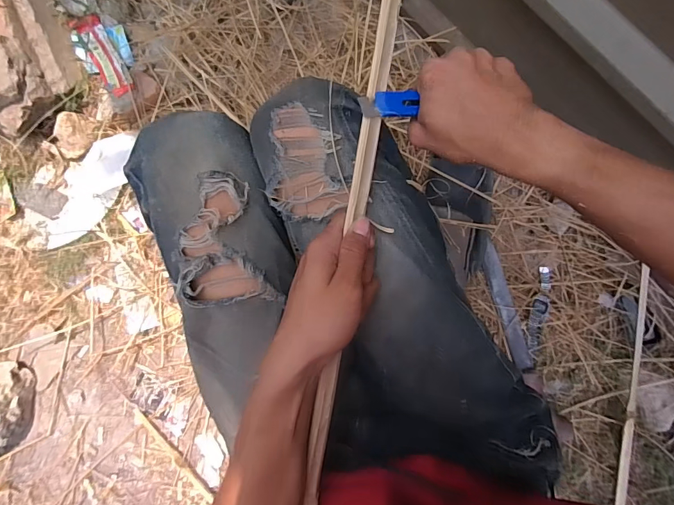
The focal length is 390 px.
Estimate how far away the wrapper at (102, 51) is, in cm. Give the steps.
Endpoints: (89, 14), (120, 98)
True span ≈ 19.3 cm
Span in pixels = sqrt((120 - 89)^2 + (98 - 14)^2) = 90 px
Distance = focal length * true span / span in pixels = 390 * 19.3 / 90 = 83.6 cm
